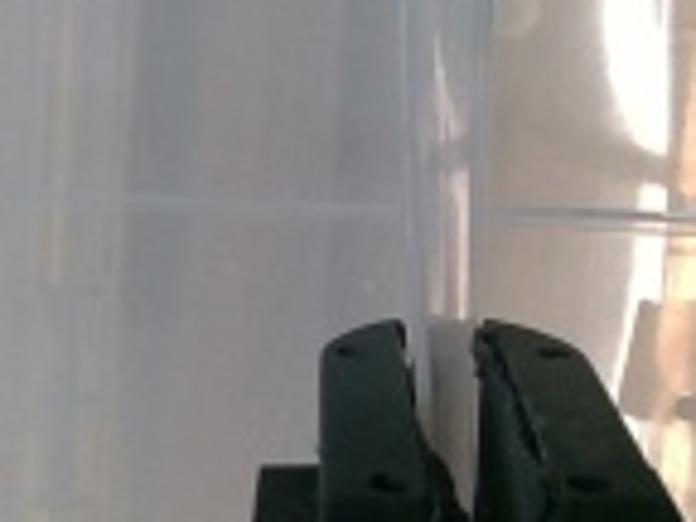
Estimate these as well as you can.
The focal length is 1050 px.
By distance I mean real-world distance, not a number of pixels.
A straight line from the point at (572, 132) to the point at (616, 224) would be 1.1 in long.
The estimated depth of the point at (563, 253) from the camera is 11.1 in.
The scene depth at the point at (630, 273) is 10.7 in.
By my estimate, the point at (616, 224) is 10.8 in from the camera.
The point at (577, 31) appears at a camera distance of 11.0 in.
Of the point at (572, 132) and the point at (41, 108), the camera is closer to the point at (41, 108).
